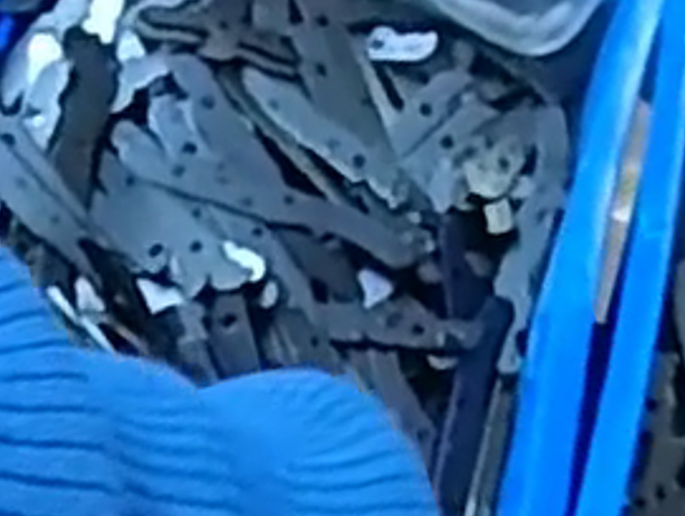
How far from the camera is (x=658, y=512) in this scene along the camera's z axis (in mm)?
655

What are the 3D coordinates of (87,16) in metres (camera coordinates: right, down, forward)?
(-0.109, -0.103, 0.731)

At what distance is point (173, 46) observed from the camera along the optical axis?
729mm

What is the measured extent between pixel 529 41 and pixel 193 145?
6.94 inches

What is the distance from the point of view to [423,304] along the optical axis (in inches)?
27.47

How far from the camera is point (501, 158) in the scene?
0.746m

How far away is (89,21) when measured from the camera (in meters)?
0.731

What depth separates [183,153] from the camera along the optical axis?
70.9cm

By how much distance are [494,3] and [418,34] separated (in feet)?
0.145

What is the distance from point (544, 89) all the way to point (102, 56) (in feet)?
0.682

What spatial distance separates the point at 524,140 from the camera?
756 mm

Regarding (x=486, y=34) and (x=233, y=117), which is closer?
(x=233, y=117)

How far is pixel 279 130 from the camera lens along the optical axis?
721 millimetres

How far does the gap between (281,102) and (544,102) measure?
0.122 meters

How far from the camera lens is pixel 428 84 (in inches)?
29.77

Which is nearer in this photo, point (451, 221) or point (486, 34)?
point (451, 221)

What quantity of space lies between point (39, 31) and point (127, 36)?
0.127 feet

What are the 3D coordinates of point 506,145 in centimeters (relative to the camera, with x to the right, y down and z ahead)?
(7.2, -4.9, 75.1)

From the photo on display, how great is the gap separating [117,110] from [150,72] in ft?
0.074

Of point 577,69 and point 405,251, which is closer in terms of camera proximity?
point 405,251

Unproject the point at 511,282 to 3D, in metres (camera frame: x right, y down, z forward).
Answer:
(0.070, 0.010, 0.714)
